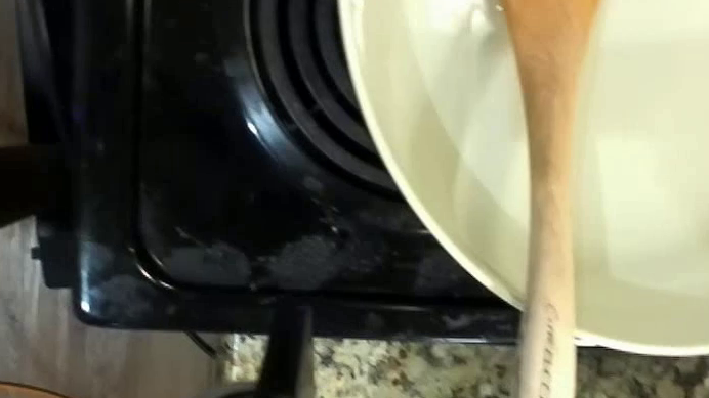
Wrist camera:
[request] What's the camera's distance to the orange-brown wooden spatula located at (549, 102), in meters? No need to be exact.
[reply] Around 0.29m.
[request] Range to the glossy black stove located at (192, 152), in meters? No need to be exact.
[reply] Around 0.34m.
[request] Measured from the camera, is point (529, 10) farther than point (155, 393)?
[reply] No.
